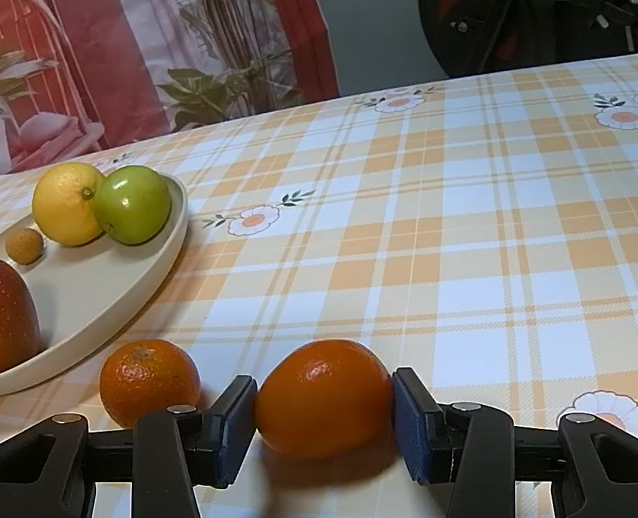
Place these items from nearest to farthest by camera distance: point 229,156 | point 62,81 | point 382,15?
point 229,156 < point 62,81 < point 382,15

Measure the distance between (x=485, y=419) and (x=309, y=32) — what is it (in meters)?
1.018

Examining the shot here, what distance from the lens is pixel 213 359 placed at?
21.5 cm

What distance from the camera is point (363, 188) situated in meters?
0.294

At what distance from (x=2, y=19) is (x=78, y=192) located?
1.843 feet

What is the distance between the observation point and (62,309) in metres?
0.275

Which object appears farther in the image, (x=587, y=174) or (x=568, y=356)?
(x=587, y=174)

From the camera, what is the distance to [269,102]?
0.985 m

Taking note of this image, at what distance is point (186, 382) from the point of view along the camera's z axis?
181mm

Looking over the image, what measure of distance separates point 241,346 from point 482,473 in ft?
0.505

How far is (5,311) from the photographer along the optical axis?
0.681 feet

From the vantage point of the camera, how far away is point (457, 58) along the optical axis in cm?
133.3

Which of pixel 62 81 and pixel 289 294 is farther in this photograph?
pixel 62 81

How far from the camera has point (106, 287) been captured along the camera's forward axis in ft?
0.921

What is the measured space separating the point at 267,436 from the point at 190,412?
3.6 cm

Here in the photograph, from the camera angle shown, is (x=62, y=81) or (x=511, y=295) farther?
(x=62, y=81)

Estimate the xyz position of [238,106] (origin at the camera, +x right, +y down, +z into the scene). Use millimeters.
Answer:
(-151, -287, 951)

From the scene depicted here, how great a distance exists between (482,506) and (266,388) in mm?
80

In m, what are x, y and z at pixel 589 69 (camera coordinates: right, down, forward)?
(0.216, -0.152, 0.360)

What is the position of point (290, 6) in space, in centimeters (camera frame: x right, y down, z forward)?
(-5.6, -49.3, 94.2)

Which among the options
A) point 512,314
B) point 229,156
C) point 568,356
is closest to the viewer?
point 568,356

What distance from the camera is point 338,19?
4.530ft

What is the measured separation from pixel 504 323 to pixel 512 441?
10.8 centimetres
